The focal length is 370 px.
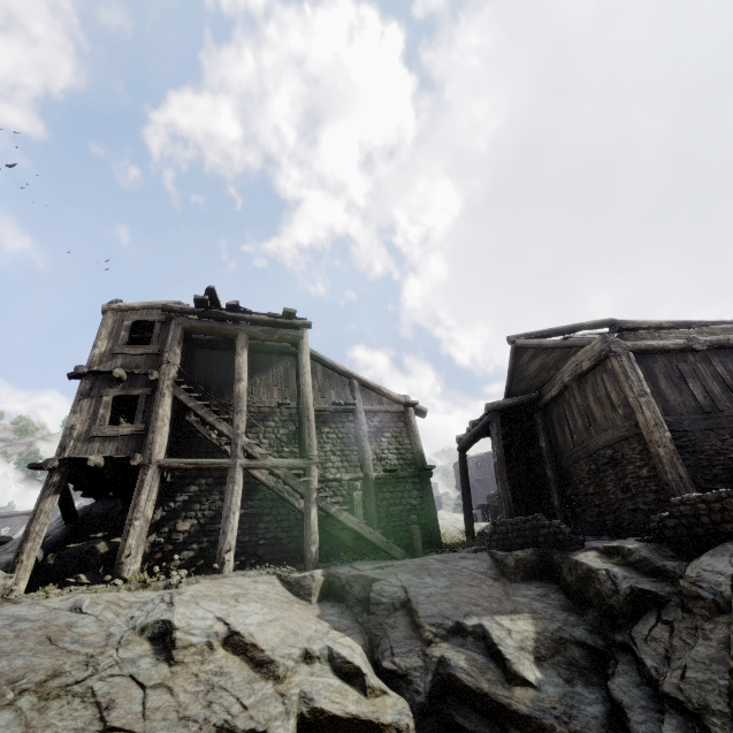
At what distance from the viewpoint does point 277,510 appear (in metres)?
13.0

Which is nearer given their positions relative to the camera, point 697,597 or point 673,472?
point 697,597

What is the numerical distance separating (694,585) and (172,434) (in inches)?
545

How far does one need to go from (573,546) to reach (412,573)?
12.5ft

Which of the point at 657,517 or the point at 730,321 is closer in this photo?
the point at 657,517

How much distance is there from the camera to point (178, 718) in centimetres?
504

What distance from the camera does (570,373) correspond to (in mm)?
13004

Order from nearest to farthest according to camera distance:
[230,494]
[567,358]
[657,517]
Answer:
[657,517] < [230,494] < [567,358]

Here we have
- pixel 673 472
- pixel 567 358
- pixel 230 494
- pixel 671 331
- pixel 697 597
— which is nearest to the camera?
pixel 697 597

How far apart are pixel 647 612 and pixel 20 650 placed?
9750 millimetres

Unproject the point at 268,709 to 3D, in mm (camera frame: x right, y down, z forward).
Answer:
(-1446, 5052, 5400)

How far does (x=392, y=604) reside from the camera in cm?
842

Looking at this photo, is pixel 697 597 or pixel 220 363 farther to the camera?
pixel 220 363

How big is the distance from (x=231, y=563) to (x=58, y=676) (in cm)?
520

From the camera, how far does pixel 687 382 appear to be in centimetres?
1059

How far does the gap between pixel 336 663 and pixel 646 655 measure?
504 cm

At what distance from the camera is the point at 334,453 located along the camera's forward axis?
1468cm

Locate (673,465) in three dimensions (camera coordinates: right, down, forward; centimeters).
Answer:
(756, 245, 908)

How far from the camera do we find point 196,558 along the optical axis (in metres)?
11.6

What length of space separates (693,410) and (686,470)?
2.14 m

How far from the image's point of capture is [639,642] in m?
6.00

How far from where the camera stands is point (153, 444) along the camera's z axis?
1079 centimetres

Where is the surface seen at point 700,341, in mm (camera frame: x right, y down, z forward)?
(10216, -762, 11320)
